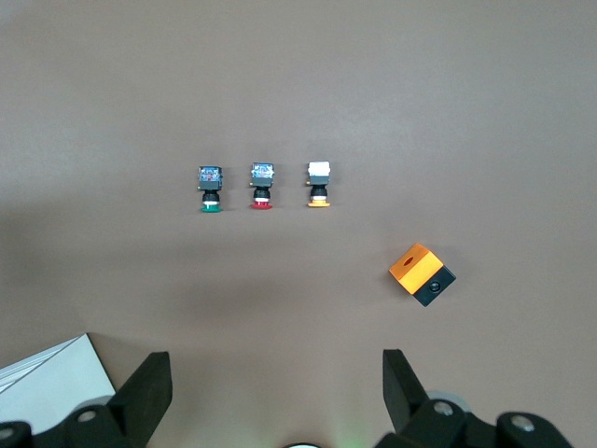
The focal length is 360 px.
From the camera, how far is the point at (423, 371)?
1: 114.9 centimetres
2: 313.1 centimetres
3: 189.7 centimetres
4: 69.6 centimetres
4

Distance of the point at (122, 374) relative to the point at (402, 346)?
1: 54.9 centimetres
2: 117.8 centimetres
1

What's the depth of the point at (545, 375) in this frame?
1: 33.7 centimetres
2: 69.3 centimetres
2

How far apart are the point at (423, 371) and the point at (157, 30) in real space, point to point?
1: 78.8 centimetres
2: 134.6 centimetres
1

Not the pixel distance, the real one: how far is the point at (365, 99) from the point at (211, 243)?
1: 37.6 centimetres
2: 18.8 centimetres
1

